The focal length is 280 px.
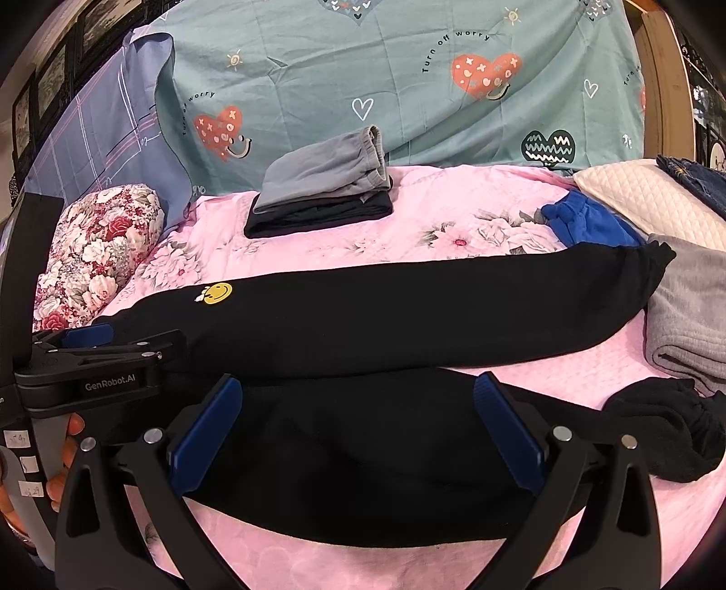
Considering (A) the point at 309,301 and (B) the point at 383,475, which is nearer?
(B) the point at 383,475

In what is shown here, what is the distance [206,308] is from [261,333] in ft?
0.355

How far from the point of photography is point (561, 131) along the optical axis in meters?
0.428

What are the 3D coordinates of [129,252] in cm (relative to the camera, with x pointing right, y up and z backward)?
(-51.1, 9.8, -46.3)

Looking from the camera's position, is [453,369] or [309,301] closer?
[453,369]

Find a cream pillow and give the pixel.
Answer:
(644, 194)

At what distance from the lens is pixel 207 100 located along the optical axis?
45.0 centimetres

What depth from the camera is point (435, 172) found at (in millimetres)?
488

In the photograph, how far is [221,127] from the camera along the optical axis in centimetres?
49.7

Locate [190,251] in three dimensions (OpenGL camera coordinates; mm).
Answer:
(-321, 86, -462)

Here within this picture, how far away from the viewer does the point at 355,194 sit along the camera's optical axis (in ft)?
1.353

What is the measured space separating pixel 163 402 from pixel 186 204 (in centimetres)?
50.5

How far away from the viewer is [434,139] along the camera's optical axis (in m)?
0.486

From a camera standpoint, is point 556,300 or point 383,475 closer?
point 383,475

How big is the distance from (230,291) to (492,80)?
1.941 ft

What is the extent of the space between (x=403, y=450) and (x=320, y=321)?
14.6 cm

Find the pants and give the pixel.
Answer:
[408,317]

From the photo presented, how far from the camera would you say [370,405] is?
18.5 centimetres

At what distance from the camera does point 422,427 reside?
0.163 metres
